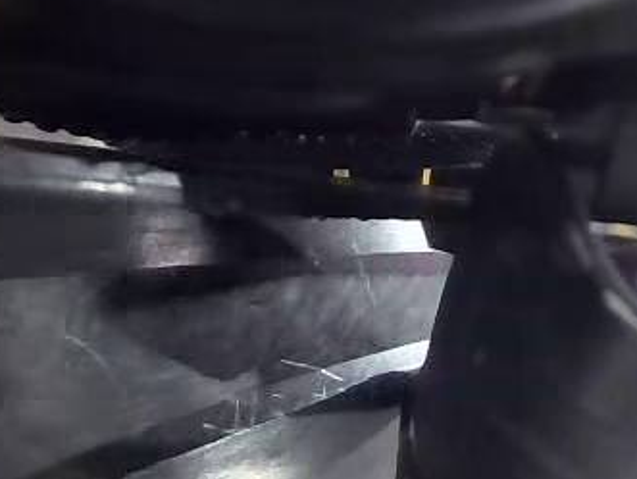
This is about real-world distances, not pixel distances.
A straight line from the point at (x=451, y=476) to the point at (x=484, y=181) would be 36 millimeters long.
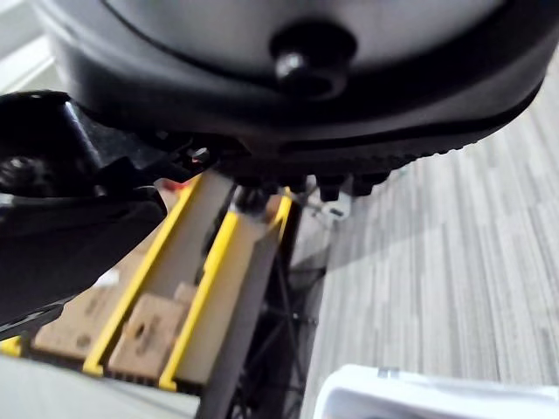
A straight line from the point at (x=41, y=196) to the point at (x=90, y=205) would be 11 millimeters long.
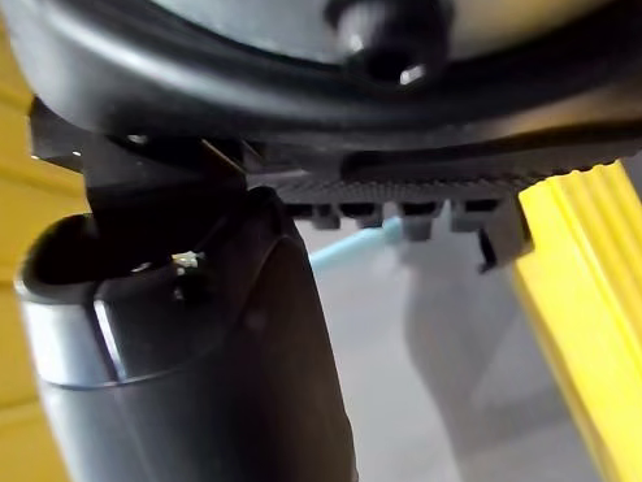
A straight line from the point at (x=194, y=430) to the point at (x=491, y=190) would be 70 millimeters long.
